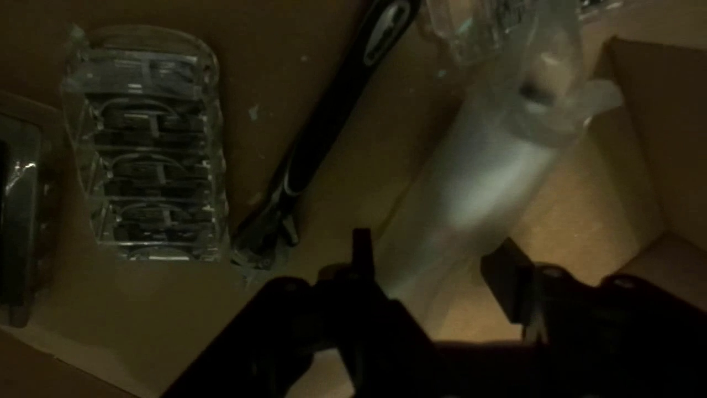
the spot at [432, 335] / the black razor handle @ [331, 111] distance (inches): 4.9
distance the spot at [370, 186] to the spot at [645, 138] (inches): 4.4
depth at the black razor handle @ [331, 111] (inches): 6.1
